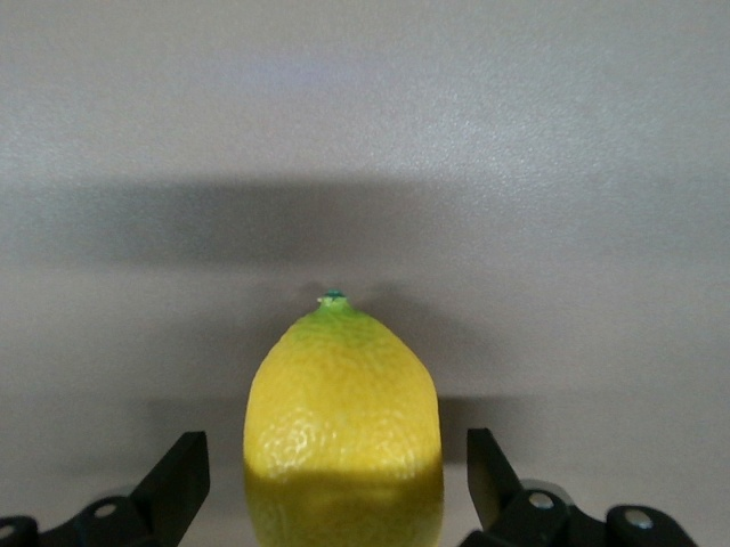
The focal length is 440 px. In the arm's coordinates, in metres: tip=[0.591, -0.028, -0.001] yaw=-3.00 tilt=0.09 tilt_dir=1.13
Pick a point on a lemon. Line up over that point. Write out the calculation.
Lemon: at (343, 470)
Going straight down, the gripper lands at: (339, 428)
Error right in the image ≈ 0.007 m
Error up in the image ≈ 0.023 m (measured in the arm's xy plane; from this camera angle, the point appears below the landing spot)
Image right, in the arm's axes = (cos(yaw), sin(yaw)) = (cos(-3.00), sin(-3.00)) = (-0.990, -0.141)
Image up, in the arm's axes = (-sin(yaw), cos(yaw)) = (0.141, -0.990)
Move = error right × image right + error up × image up = 0.007 × (-0.990, -0.141) + 0.023 × (0.141, -0.990) = (-0.004, -0.024) m
Goal = tip + move = (0.591, -0.028) + (-0.004, -0.024) = (0.587, -0.052) m
Distance to move = √((-0.004)² + (-0.024)²) = 0.024 m
Already lined up (within 0.02 m)? 0.024 ≥ 0.02, so no
